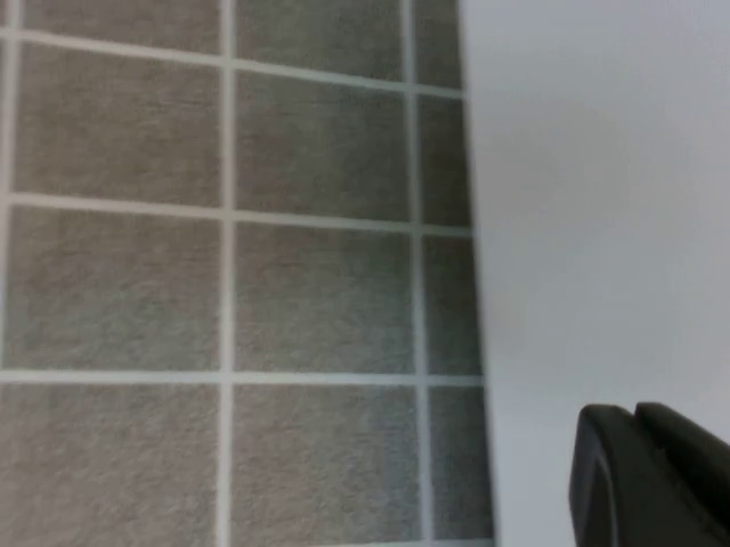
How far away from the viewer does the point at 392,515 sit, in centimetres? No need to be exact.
19
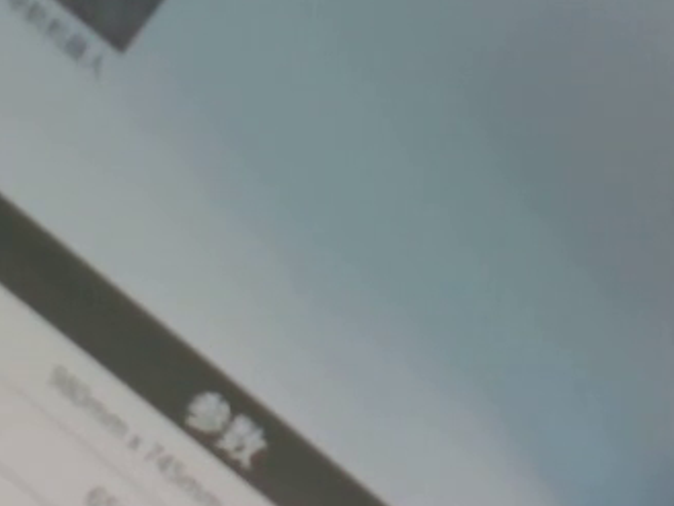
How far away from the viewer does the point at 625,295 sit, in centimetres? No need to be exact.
13
